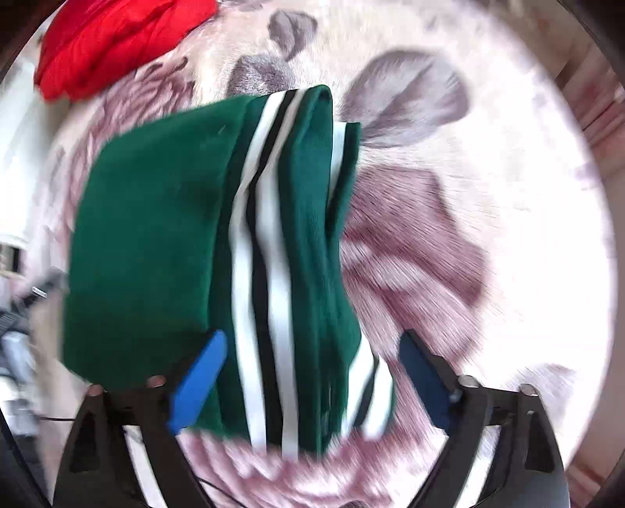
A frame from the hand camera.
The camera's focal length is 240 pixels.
The range from the camera to point column 397, row 169 is 333 mm.
The distance from the camera to point column 164, row 90 is 471 mm.
Measured point to point, point column 466, row 361 and point column 164, row 90 are 932 mm apart.
The depth of point column 399, row 145 minus the depth of point column 466, row 361 comes out to 46 mm.
The segment joining point column 397, row 169 and point column 440, row 345 has a length of 263 mm.
